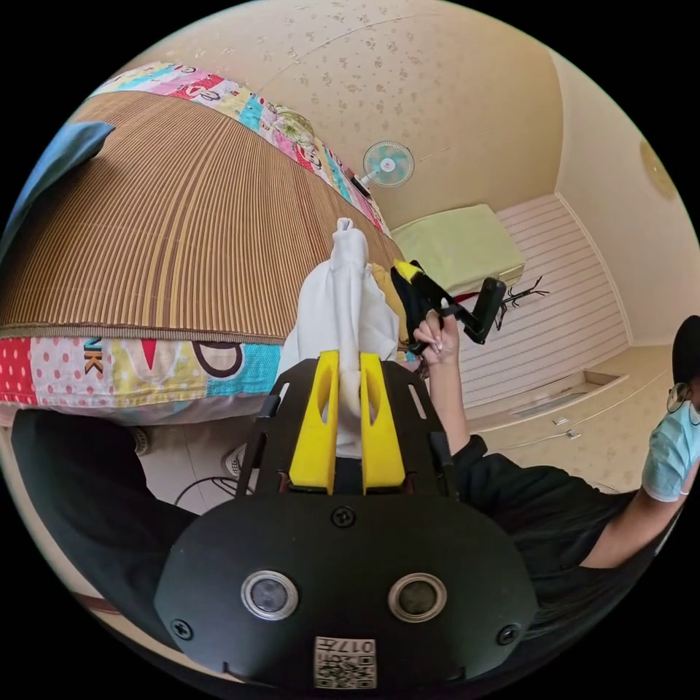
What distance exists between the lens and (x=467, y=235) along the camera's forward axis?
188.7 centimetres

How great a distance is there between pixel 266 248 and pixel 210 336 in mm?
241

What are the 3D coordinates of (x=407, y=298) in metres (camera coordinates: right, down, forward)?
(0.229, -0.241, 0.815)

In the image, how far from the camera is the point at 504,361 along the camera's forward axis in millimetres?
2127

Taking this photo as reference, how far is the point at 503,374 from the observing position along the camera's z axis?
7.037 feet

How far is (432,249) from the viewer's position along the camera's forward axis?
2053 millimetres

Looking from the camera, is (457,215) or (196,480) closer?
(196,480)

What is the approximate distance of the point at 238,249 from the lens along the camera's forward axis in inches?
11.94

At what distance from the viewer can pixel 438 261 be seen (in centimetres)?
203.7

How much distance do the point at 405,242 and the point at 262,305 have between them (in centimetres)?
239.2

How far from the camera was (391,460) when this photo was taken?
0.068 m

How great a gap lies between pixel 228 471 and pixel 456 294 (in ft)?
8.308

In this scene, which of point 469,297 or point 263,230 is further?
point 469,297

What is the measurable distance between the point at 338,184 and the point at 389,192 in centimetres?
104.7

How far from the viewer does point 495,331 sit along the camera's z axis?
2160mm

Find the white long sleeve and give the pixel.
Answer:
[343,306]

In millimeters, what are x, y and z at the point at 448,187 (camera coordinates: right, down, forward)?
(1019, -1812, 1606)

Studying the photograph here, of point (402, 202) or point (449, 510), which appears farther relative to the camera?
point (402, 202)
